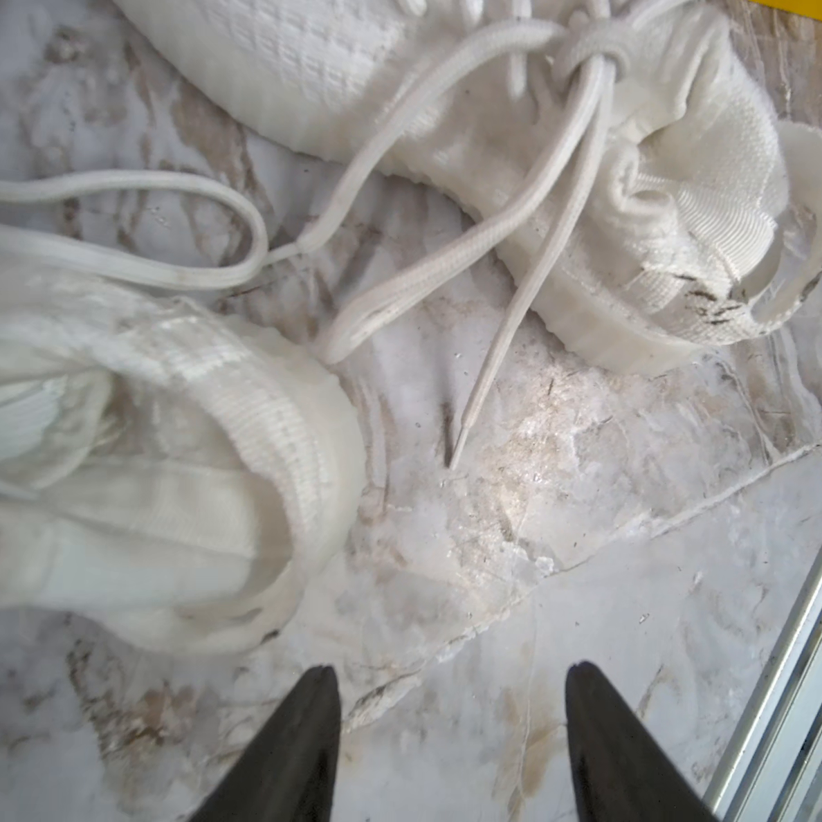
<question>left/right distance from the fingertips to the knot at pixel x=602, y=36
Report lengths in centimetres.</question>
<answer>right 3.1</answer>
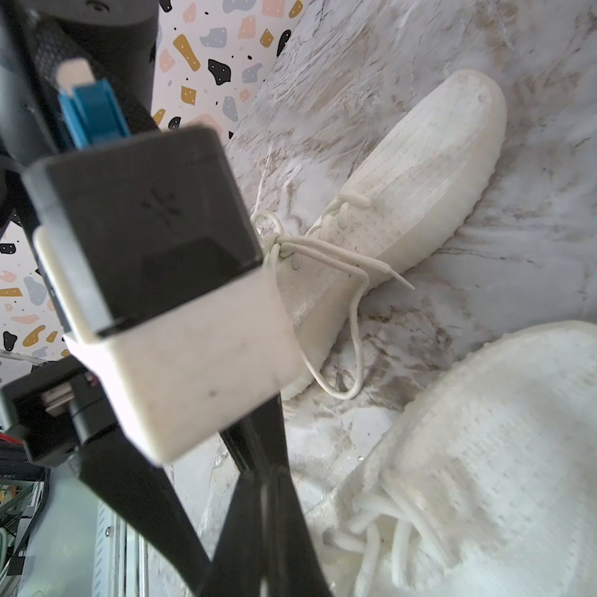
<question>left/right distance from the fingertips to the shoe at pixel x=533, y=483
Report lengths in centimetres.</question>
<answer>right 9.0</answer>
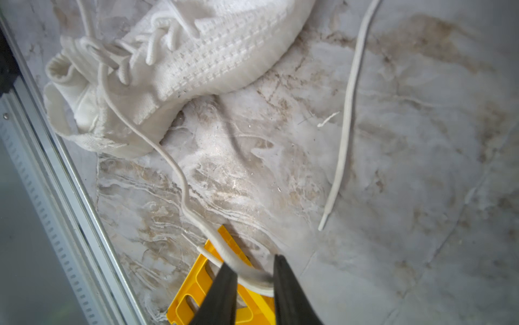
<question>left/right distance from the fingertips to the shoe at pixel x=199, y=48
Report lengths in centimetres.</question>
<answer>left 4.0</answer>
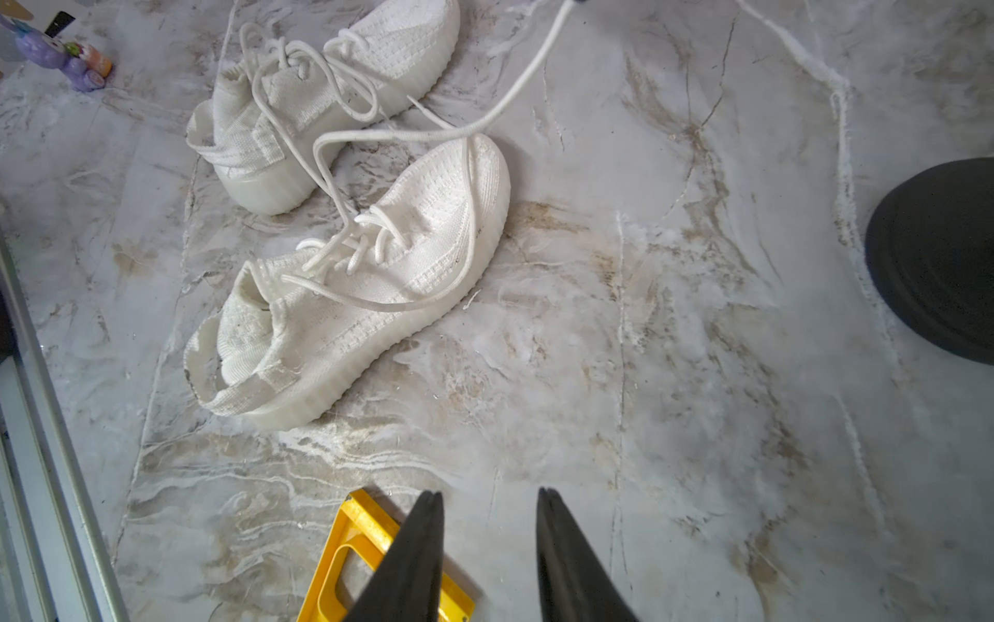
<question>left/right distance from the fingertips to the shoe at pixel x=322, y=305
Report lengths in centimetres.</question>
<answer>left 9.9</answer>
